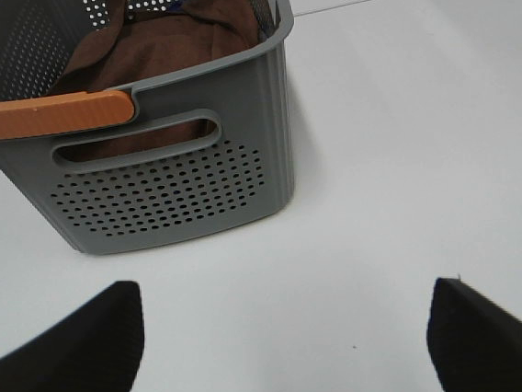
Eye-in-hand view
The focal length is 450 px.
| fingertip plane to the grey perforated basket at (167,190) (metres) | 0.25 |
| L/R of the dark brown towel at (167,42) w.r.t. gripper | left |
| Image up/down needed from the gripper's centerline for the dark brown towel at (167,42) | up |
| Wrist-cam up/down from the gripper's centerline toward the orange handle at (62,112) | up |
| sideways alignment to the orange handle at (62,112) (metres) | 0.14 left |
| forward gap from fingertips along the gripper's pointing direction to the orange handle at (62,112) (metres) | 0.19 |
